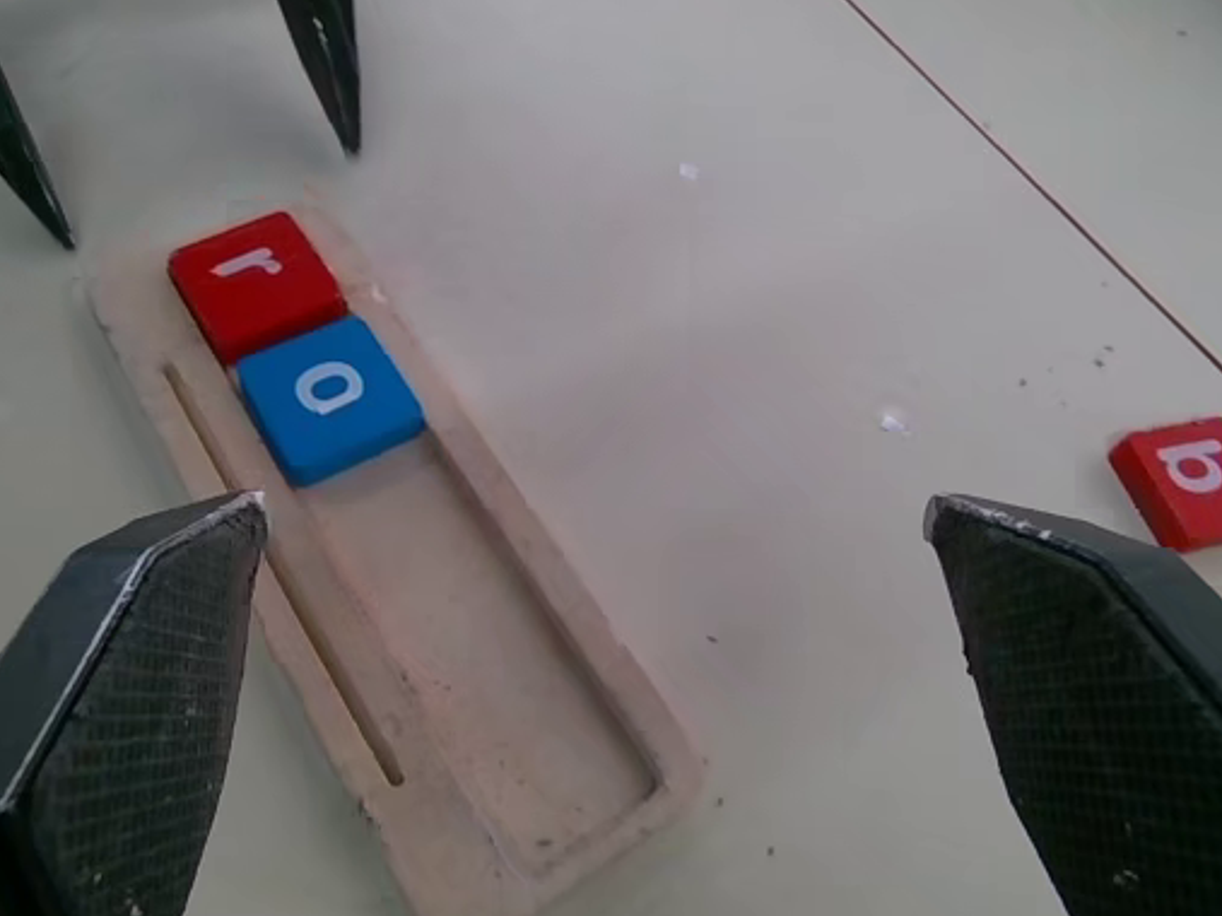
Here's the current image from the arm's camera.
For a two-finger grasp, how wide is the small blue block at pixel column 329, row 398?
3.3 cm

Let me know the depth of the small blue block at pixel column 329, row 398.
20.7 cm

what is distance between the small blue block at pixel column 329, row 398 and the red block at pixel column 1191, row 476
19.9 cm

